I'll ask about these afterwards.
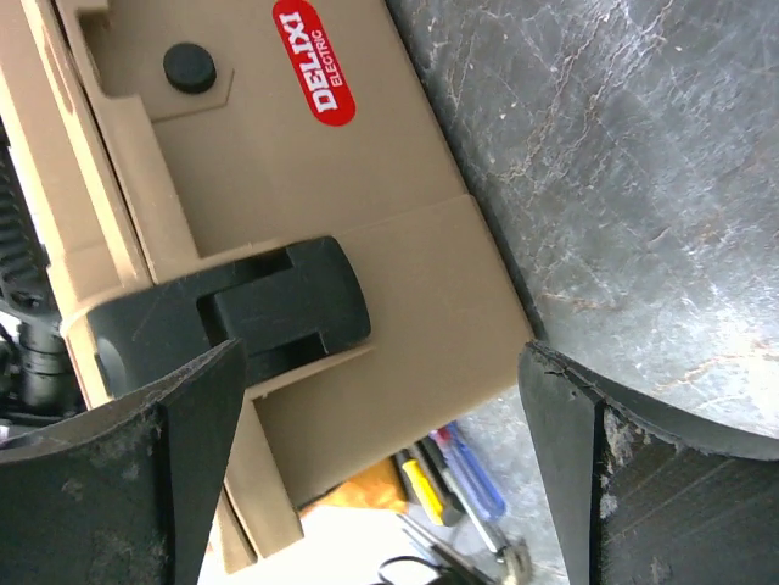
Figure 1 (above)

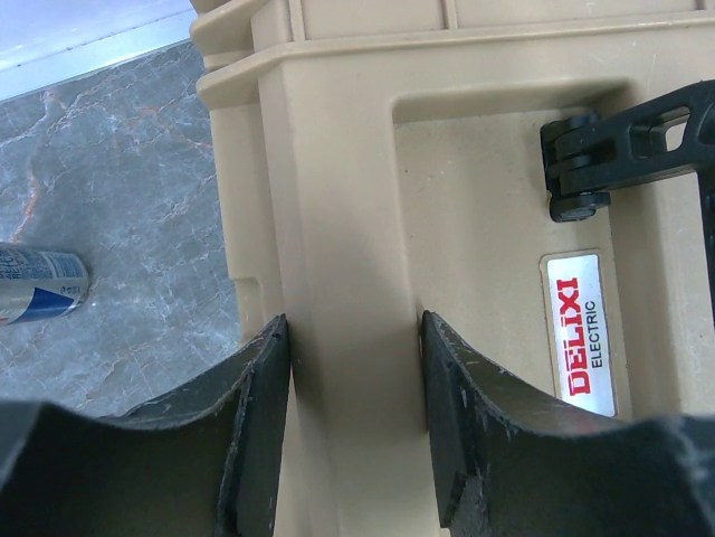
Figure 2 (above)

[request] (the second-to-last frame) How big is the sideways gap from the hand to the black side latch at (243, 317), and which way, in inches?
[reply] left 2.2
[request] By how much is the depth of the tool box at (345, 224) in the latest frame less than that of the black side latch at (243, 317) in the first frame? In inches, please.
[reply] 2.2
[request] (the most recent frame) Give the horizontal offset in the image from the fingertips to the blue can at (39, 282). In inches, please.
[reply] left 8.0
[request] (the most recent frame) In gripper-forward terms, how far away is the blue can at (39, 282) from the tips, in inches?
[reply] 3.5
